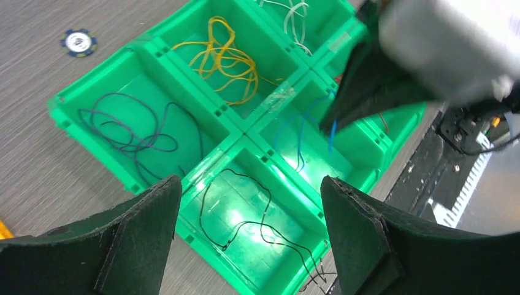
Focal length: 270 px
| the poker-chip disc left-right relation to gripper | Left. |
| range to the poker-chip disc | 336 millimetres. |
